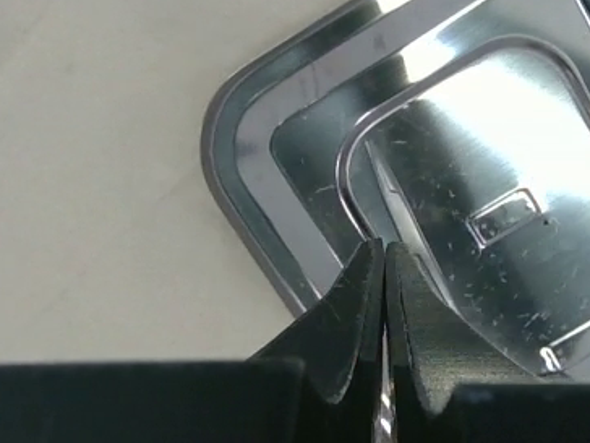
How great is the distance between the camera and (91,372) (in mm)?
36

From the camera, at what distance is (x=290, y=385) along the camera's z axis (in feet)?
0.125

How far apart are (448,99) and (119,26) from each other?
0.114 meters

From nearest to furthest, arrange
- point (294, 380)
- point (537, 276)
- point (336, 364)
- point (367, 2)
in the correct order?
point (294, 380) < point (336, 364) < point (367, 2) < point (537, 276)

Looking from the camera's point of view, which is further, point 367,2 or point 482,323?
point 482,323

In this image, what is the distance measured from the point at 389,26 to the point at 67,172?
12.3cm

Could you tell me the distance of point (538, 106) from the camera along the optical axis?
212 millimetres

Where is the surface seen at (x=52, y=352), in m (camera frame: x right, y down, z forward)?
(-0.089, 0.048, 0.255)

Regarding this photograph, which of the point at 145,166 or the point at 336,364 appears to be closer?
the point at 336,364

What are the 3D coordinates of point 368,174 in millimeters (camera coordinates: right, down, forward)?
(26, -17, 224)

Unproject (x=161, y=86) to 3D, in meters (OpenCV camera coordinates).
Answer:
(-0.045, -0.046, 0.224)

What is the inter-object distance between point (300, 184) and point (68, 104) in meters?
0.084

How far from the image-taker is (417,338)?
0.286 ft

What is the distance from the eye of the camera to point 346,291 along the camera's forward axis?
4.28 inches

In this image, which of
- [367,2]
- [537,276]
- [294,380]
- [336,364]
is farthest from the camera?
[537,276]

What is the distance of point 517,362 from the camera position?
23.8 centimetres

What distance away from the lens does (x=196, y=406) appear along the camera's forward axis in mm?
34

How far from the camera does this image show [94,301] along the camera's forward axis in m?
0.248

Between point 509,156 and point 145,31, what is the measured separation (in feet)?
0.435

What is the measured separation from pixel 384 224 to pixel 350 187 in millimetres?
18

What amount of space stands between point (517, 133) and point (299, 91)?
78mm

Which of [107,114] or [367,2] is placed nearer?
[367,2]

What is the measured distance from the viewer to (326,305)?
0.336ft
